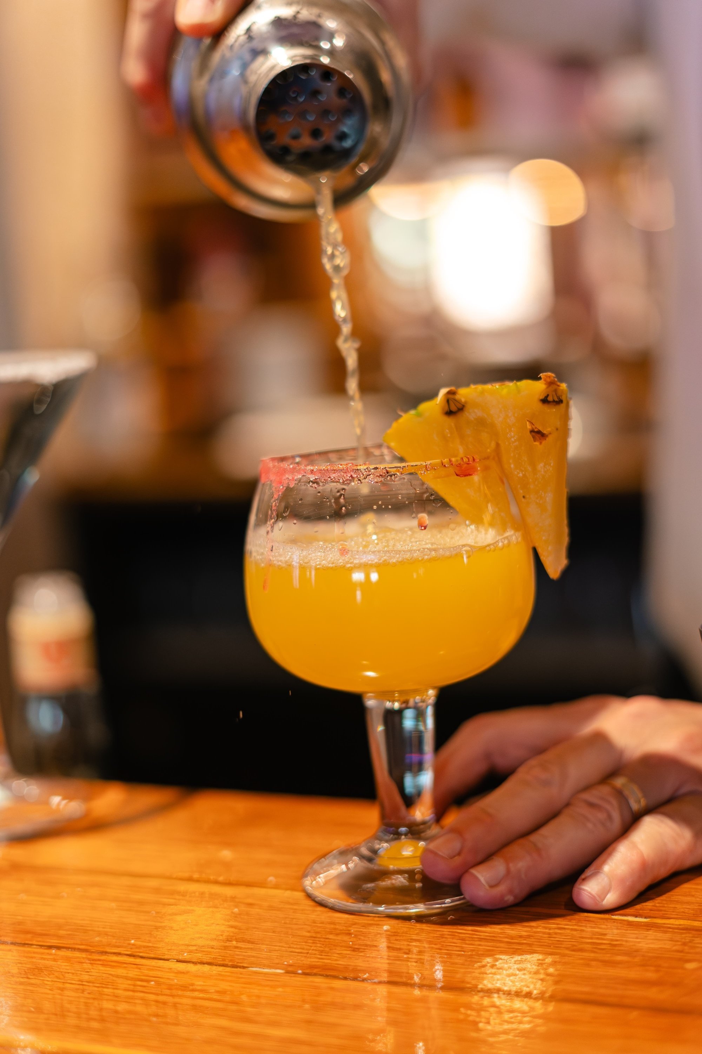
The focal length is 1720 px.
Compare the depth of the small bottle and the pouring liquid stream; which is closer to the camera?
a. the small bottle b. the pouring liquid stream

b

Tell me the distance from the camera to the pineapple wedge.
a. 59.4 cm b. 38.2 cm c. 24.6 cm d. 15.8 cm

a

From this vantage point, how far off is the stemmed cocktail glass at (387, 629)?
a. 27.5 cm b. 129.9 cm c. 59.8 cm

c

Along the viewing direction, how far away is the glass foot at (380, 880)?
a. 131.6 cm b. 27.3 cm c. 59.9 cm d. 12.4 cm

c

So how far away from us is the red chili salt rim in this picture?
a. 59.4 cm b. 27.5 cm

a

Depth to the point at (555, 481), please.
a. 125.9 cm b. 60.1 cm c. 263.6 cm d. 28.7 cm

b

